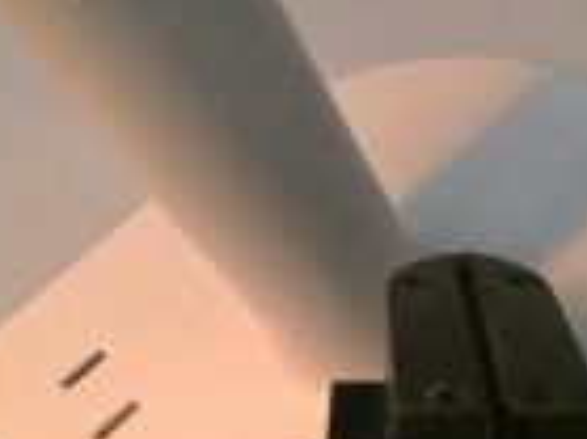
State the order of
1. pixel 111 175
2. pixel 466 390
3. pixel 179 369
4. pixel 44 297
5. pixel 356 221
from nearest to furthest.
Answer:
1. pixel 466 390
2. pixel 356 221
3. pixel 179 369
4. pixel 44 297
5. pixel 111 175

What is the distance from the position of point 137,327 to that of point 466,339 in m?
0.079

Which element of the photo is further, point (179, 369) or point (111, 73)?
point (179, 369)

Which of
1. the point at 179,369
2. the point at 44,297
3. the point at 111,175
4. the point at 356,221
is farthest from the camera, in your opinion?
the point at 111,175

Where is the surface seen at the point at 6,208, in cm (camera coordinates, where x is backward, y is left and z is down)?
(-23.2, 7.0, -0.2)

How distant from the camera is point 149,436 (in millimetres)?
135

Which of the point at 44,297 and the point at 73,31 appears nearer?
the point at 73,31

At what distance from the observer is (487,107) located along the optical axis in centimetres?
14.7

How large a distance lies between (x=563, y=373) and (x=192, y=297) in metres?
0.082

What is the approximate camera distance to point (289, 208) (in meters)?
0.099

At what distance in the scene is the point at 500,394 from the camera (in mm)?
73

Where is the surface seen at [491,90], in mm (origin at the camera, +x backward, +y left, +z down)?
(-148, -32, -21)

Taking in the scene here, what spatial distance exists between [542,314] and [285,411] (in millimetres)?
53

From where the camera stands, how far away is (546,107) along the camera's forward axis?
0.142m

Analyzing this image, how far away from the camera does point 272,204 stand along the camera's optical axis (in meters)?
0.098

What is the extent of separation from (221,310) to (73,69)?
0.067 meters

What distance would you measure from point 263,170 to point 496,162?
5.6cm

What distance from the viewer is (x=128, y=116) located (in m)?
0.087

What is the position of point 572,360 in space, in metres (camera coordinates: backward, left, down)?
(-0.077, -0.024, 0.012)

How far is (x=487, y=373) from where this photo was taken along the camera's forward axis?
76 millimetres

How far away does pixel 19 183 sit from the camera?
23.6cm

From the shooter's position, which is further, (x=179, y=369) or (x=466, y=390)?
(x=179, y=369)

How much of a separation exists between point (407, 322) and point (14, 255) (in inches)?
6.12
